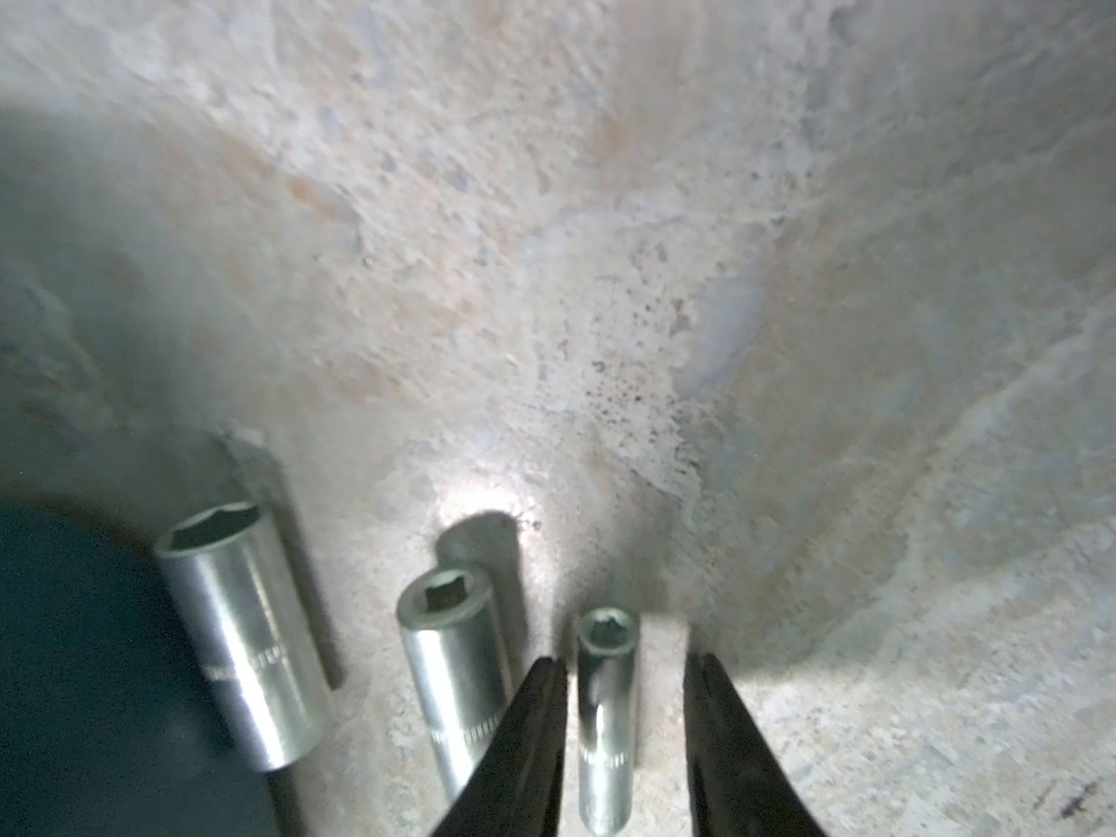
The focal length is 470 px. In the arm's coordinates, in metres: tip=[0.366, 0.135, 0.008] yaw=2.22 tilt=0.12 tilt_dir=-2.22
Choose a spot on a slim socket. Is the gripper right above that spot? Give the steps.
Slim socket: at (606, 717)
Where the gripper would land: (616, 682)
Gap right in the picture ≈ -0.002 m
Gap up in the picture ≈ 0.001 m
Picture right, in the arm's axes = (cos(yaw), sin(yaw)) = (cos(2.22), sin(2.22)) = (-0.605, 0.797)
Picture up, in the arm's axes = (-sin(yaw), cos(yaw)) = (-0.797, -0.605)
Move = gap right × picture right + gap up × picture up = -0.002 × (-0.605, 0.797) + 0.001 × (-0.797, -0.605) = (0.000, -0.002) m
New position = tip + move = (0.366, 0.135) + (0.000, -0.002) = (0.366, 0.133) m
Distance to move = √(0.000² + (-0.002)²) = 0.002 m
Lined up (within 0.02 m)? 0.002 < 0.02, so yes
